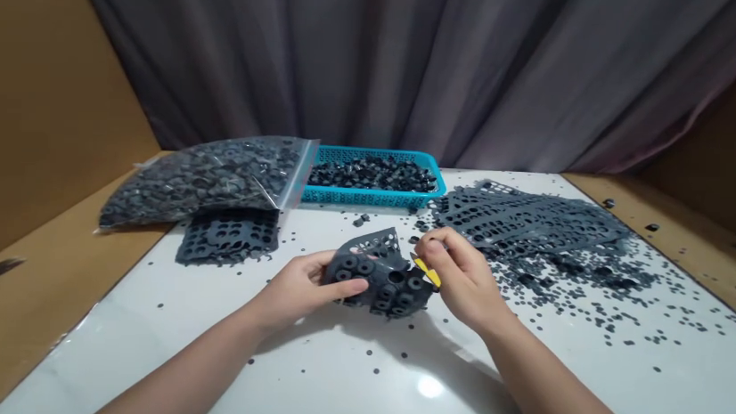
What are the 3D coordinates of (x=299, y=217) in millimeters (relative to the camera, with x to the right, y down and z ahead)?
(-119, 24, 477)

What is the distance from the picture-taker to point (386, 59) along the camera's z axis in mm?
468

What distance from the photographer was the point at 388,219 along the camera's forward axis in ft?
1.603

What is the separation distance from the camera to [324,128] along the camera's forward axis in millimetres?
613

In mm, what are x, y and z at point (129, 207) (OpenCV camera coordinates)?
(-335, 0, 379)

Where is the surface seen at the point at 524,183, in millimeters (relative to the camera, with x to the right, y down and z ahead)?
(355, -70, 646)

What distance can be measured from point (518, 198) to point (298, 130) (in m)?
0.493

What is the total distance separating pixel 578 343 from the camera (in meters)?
0.327

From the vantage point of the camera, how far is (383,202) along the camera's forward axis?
0.501 m

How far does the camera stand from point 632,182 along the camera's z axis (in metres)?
0.685

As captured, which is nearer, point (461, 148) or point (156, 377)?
point (156, 377)

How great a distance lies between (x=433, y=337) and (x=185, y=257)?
338 millimetres

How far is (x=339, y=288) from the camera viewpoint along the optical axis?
24.8 centimetres

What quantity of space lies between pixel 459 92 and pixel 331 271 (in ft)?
1.592

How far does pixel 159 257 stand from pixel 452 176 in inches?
23.08

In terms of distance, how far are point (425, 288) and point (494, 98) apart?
50.6 centimetres

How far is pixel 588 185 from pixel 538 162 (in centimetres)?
12.6

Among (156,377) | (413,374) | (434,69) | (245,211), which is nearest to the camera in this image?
(156,377)

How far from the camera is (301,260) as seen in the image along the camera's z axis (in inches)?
10.44

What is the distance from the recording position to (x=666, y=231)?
1.707ft

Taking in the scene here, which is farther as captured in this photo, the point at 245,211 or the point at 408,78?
the point at 408,78

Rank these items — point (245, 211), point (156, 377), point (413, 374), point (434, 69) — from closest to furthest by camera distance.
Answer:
point (156, 377)
point (413, 374)
point (245, 211)
point (434, 69)

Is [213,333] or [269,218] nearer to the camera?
[213,333]
